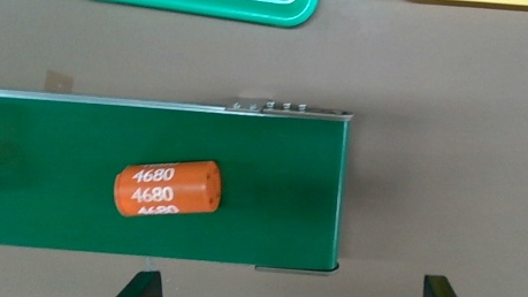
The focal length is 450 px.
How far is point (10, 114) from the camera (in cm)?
40.5
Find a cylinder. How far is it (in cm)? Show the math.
Location: (178, 188)
Edge pixels: (114, 190), (219, 186)
Apparent size = sqrt((219 - 114)^2 + (190 - 186)^2) = 105 px
Actual size: about 8.9 cm
Depth = focal length * actual size / apparent size = 450 * 8.9 / 105 = 38.1 cm
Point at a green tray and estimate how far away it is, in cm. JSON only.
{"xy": [61, 147], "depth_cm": 41.1}
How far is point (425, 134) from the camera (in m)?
0.47
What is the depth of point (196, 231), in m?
0.43
